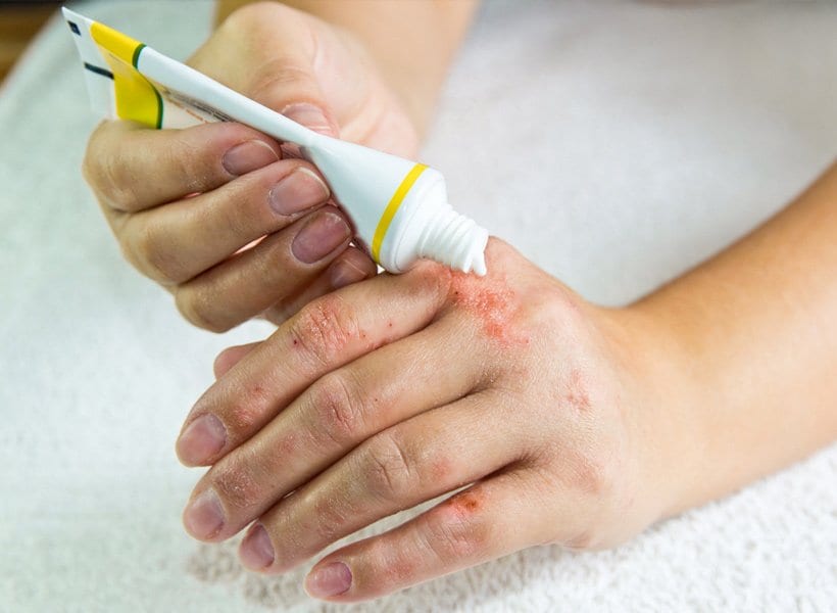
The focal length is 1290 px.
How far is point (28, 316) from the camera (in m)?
0.465
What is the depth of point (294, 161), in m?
0.342
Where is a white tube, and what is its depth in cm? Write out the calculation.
Position in the image: (351, 171)
Edge pixels: (63, 11), (483, 250)
Span in the image = sqrt((483 - 63)^2 + (250 - 11)^2) = 483 px
Physical span ≈ 12.5 cm
Distance from the camera = focal length * physical span / span in the image = 1290 * 12.5 / 483 = 33.4 cm
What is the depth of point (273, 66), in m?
0.391
